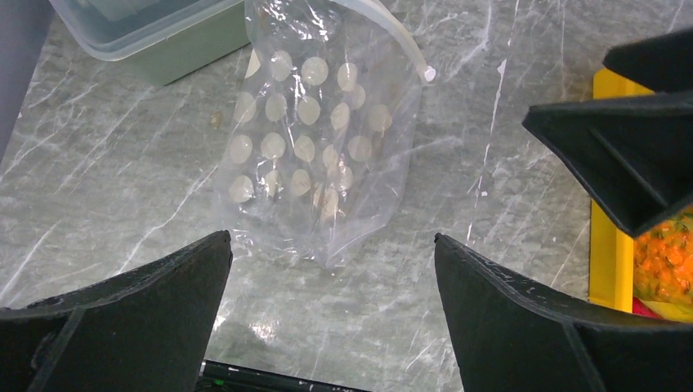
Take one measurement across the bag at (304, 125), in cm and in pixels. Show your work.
Physical span ≈ 20.6 cm
Opposite edges: (233, 113), (411, 144)
Span in the image = √((411 - 233)² + (144 - 113)²) = 181 px
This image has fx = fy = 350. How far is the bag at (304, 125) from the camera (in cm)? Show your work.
Depth = focal length × physical span / span in the image = 350 × 20.6 / 181 = 39.8 cm
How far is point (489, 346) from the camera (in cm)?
9.3
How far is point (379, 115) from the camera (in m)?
0.414
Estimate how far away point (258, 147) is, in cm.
39.0
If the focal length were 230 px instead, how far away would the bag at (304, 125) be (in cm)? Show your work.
Depth = focal length × physical span / span in the image = 230 × 20.6 / 181 = 26.2 cm
